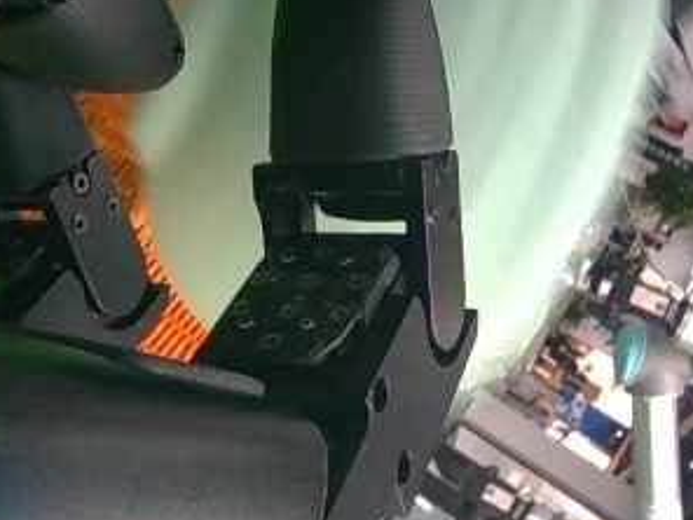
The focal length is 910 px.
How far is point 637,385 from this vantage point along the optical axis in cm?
160.1

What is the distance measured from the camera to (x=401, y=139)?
0.343ft

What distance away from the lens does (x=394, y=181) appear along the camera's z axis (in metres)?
0.106

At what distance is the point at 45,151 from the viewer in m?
0.126
